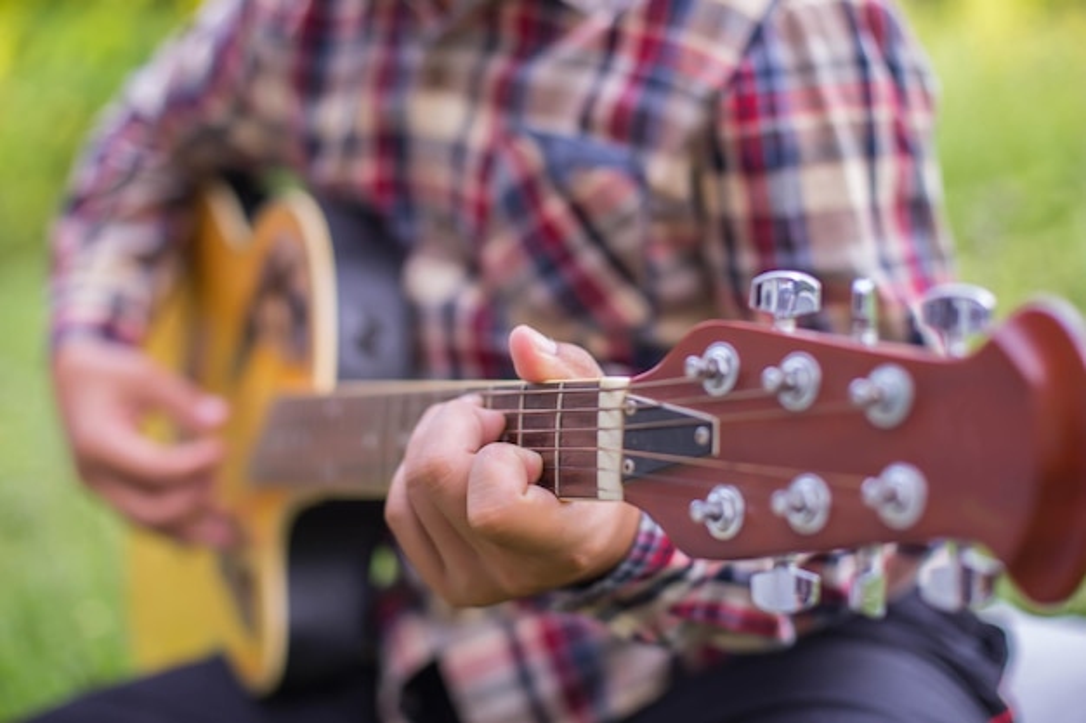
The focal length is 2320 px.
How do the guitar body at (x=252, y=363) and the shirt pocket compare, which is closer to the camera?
the shirt pocket
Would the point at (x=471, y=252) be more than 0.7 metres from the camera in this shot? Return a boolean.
true
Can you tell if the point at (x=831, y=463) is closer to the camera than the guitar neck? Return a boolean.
true
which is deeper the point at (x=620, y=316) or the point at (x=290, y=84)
the point at (x=290, y=84)
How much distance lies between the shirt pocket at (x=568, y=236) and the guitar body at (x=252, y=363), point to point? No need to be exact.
approx. 0.4 metres
